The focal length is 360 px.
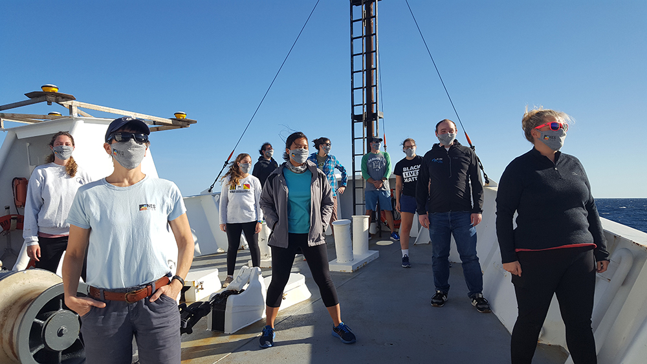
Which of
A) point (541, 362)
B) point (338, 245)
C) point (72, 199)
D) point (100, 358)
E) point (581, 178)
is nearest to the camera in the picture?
point (100, 358)

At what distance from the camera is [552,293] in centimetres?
213

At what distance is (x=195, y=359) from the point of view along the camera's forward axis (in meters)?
2.84

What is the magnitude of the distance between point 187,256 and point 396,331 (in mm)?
2110

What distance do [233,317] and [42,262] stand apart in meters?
1.75

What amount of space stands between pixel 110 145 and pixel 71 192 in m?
2.02

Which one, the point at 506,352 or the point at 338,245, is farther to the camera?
the point at 338,245

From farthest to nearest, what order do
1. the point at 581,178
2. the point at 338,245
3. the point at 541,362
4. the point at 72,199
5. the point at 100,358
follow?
the point at 338,245 > the point at 72,199 > the point at 541,362 > the point at 581,178 > the point at 100,358

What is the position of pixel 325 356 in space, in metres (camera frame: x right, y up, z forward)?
(0.01, -1.36, 2.78)

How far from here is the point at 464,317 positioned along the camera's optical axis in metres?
3.40

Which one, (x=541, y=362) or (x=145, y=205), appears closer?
(x=145, y=205)

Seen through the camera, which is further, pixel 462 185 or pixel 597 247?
pixel 462 185

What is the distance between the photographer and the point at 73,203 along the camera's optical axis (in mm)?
1587

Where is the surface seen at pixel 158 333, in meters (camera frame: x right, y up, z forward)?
(-0.76, -0.70, 1.65)

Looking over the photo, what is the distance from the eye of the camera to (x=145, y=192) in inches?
66.8

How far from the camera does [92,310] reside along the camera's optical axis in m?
1.58

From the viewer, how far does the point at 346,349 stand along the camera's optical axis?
288 centimetres

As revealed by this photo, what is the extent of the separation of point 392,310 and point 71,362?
2.72 m

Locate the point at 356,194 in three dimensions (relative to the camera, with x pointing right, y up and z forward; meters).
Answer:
(0.86, -0.33, 9.20)

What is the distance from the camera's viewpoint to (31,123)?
493cm

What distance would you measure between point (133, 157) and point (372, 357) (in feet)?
7.22

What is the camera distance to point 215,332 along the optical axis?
334 centimetres

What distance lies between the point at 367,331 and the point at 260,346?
3.09 feet
